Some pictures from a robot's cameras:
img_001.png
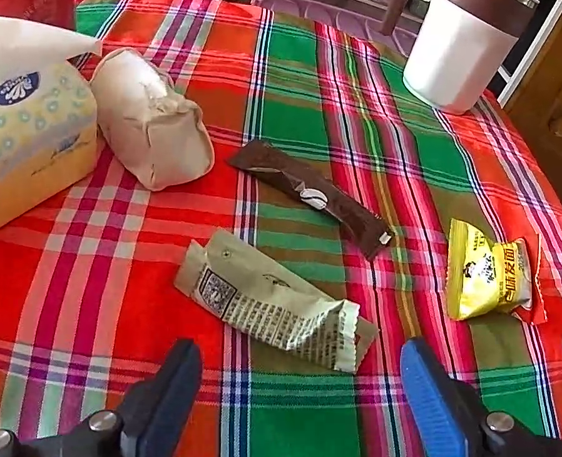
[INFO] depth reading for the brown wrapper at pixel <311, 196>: 19 cm
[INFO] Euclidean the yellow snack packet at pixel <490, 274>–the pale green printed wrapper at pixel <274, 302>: 11 cm
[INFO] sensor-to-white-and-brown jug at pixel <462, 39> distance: 26 cm
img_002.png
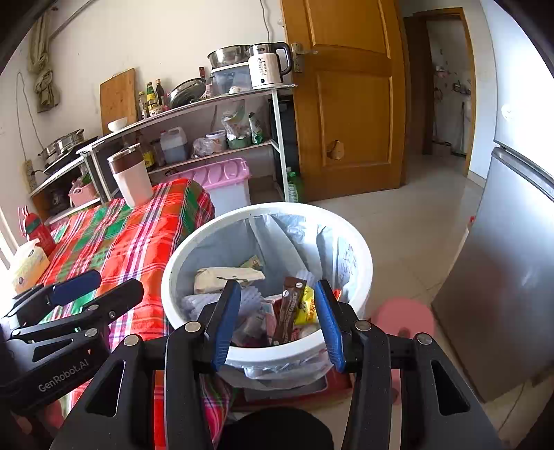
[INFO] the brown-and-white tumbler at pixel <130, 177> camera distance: 37 cm
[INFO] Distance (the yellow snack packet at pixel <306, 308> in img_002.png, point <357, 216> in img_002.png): 106 cm
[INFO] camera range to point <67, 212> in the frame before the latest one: 16 cm
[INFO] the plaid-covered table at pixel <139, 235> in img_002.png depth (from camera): 31 cm
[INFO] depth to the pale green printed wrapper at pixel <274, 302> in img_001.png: 14 cm
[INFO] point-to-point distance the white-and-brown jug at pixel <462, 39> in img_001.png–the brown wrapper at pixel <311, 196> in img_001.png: 20 cm
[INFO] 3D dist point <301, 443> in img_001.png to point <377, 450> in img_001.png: 3 cm
